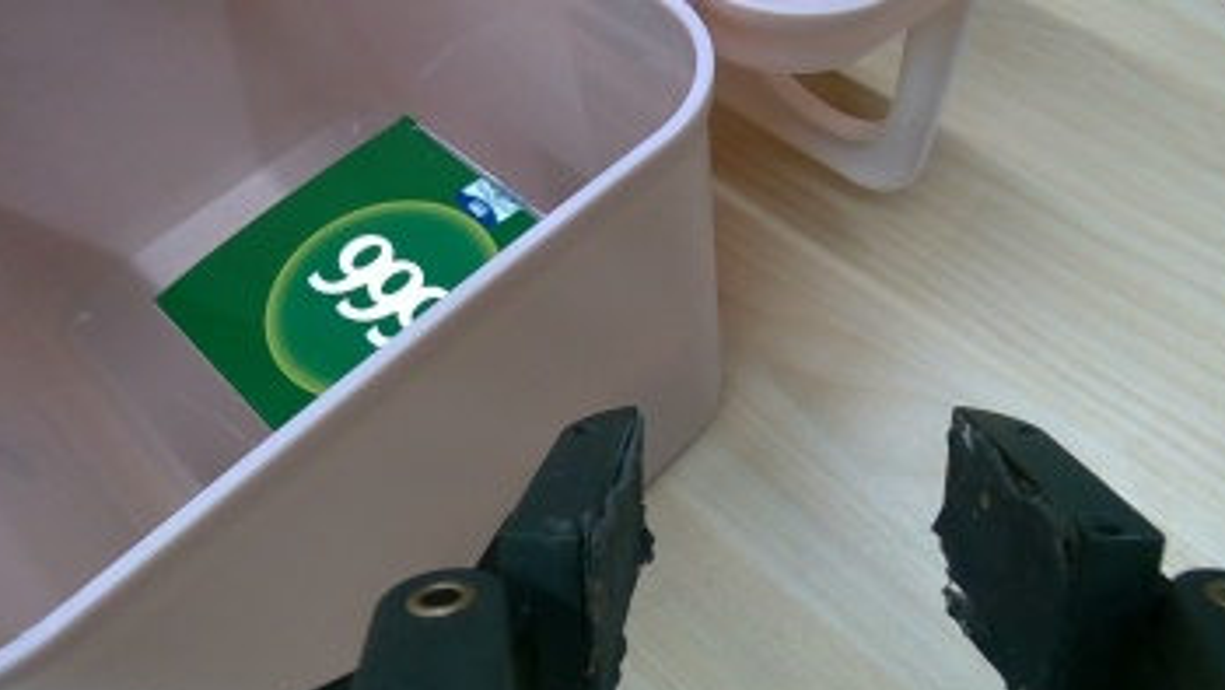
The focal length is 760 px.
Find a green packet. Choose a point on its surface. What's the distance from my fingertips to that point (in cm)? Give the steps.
Where the fingertips would meet: pixel (790, 464), depth ≈ 11.2 cm
Green packet: pixel (327, 274), depth ≈ 17.4 cm
Ahead = object depth - fingertip depth = 17.4 - 11.2 = 6.2 cm
Right of the fingertips ≈ -10.2 cm
Down from the fingertips ≈ -4.0 cm
Straight-line distance = sqrt(ahead^2 + right^2 + down^2) = sqrt(6.2^2 + (-10.2)^2 + (-4.0)^2) = 12.6 cm
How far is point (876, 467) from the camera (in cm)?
23.1
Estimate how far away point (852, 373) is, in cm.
24.6
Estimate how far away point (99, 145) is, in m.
0.25
